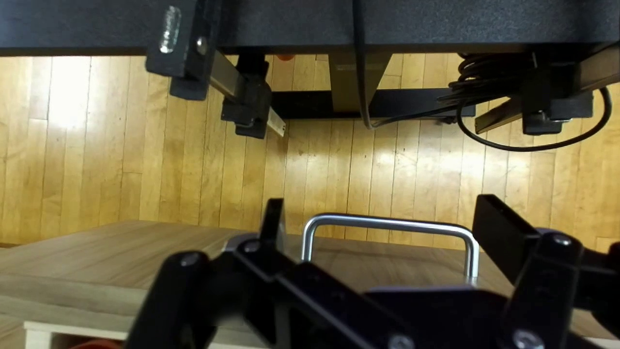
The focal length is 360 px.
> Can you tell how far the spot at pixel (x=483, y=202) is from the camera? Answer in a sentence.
The depth at the spot at pixel (x=483, y=202) is 0.154 m.
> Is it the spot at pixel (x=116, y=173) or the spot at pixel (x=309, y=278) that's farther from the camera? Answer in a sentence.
Of the spot at pixel (x=116, y=173) and the spot at pixel (x=309, y=278), the camera is farther from the spot at pixel (x=116, y=173).
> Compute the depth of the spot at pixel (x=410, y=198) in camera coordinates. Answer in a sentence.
The camera's distance to the spot at pixel (x=410, y=198) comes out to 0.899 m.
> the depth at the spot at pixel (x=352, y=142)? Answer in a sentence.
The spot at pixel (x=352, y=142) lies at roughly 0.906 m from the camera.
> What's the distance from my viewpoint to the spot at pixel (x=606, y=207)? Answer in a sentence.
Relative to the camera, the spot at pixel (x=606, y=207) sits at a depth of 0.876 m.
